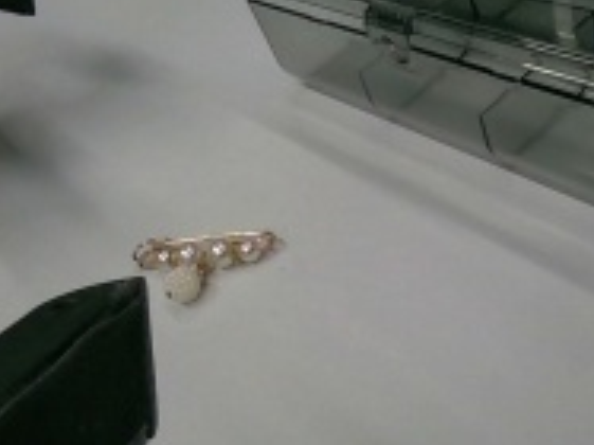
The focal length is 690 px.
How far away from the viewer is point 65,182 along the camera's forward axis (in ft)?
1.075

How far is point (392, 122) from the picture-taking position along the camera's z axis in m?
0.267

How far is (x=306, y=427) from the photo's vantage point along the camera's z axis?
0.185m

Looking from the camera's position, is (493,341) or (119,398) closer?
(119,398)

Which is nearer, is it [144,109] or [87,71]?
[144,109]

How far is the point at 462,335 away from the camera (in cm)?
18.5

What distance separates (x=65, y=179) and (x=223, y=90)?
8.1 centimetres

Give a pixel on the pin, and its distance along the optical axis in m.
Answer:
[204, 255], 0.249 m

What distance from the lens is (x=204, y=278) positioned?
245 millimetres

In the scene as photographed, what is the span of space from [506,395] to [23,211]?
23.7cm

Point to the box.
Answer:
(582, 17)

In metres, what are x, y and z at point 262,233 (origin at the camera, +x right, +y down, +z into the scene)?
(-0.011, 0.004, 0.243)

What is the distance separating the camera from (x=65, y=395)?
6.9 cm

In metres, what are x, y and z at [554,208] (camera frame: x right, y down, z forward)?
(0.079, -0.005, 0.204)

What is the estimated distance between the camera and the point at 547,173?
8.09 inches

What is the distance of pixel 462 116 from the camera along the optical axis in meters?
0.222

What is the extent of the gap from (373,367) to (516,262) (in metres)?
0.052

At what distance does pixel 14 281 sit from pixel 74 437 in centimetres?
23.4

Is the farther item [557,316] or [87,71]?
[87,71]
